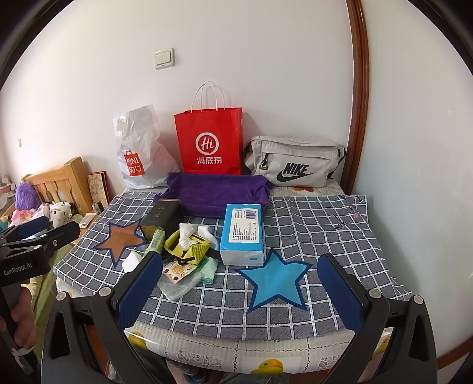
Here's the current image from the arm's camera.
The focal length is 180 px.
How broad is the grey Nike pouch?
Approximately 18 centimeters.
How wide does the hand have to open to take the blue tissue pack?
9 centimeters
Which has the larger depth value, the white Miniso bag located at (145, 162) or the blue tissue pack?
The white Miniso bag is more distant.
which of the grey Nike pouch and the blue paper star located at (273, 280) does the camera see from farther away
the grey Nike pouch
